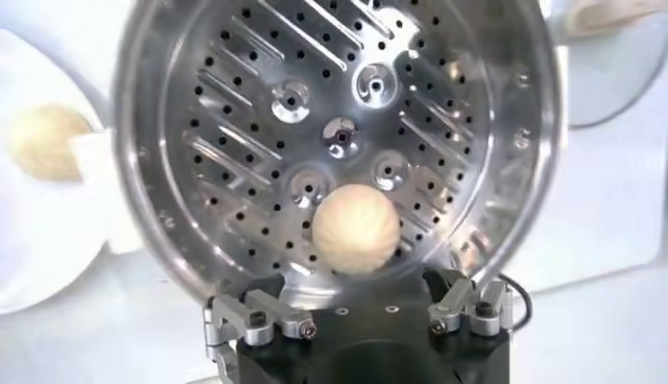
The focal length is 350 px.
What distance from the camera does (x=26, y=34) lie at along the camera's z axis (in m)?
0.35

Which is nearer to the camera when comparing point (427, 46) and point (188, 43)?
point (188, 43)

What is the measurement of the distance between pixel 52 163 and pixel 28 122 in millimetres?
46

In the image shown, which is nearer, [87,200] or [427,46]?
[427,46]

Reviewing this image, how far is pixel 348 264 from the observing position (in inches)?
10.56

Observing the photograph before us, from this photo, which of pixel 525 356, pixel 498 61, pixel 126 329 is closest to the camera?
pixel 498 61

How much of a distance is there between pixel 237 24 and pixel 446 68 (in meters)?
0.17

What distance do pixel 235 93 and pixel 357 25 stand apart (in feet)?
0.37

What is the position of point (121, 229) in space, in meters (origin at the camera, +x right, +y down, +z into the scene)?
(-0.146, 0.021, 0.231)

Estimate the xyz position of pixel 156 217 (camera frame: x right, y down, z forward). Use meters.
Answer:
(-0.114, 0.012, 0.216)

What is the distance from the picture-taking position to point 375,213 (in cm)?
26.4

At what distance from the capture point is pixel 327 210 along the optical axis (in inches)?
10.66

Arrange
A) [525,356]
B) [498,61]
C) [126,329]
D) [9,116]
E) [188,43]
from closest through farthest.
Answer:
[188,43]
[498,61]
[9,116]
[126,329]
[525,356]

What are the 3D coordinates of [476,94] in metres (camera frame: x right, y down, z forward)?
(0.122, -0.091, 0.299)

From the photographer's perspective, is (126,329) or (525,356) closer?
(126,329)

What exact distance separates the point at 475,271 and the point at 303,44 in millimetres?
224

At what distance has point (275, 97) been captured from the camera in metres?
0.27

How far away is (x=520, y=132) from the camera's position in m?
0.28

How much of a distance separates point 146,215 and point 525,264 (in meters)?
0.54

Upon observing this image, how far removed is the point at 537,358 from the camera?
508mm

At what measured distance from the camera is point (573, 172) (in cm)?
51.6

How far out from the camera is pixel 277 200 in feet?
0.96

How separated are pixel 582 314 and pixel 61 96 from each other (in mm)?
754
